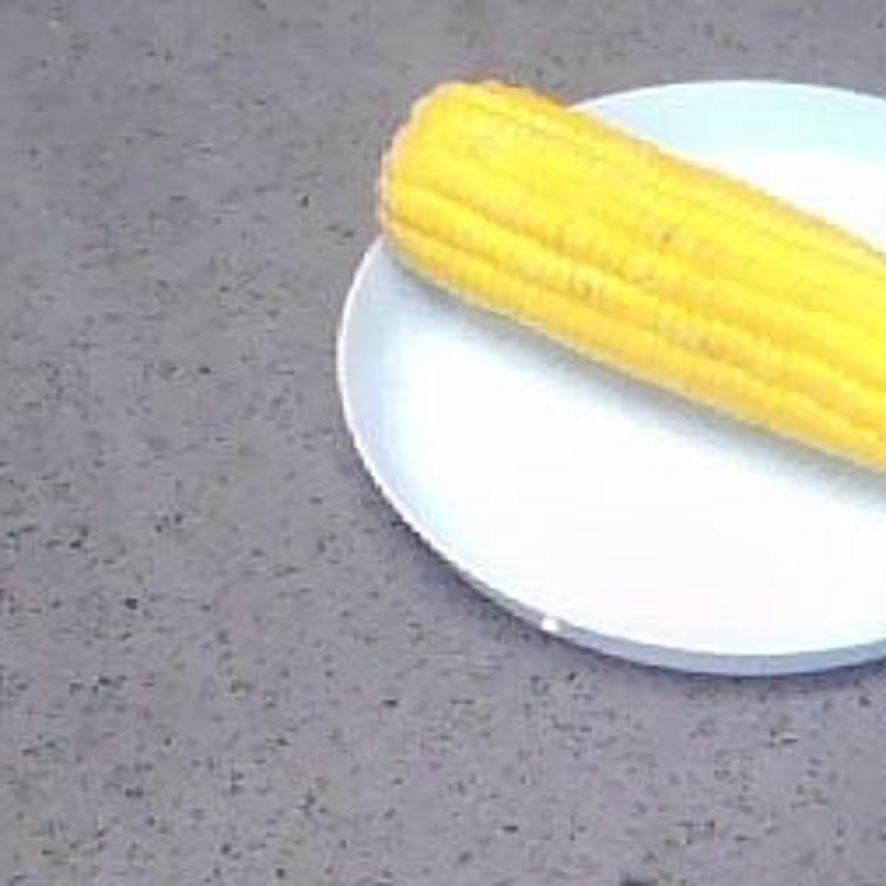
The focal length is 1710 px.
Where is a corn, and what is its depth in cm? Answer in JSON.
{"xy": [537, 211], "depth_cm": 37.1}
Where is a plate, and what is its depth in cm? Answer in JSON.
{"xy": [646, 527], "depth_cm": 37.4}
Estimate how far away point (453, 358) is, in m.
0.41
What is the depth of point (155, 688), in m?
0.36
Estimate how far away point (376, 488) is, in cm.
38.8
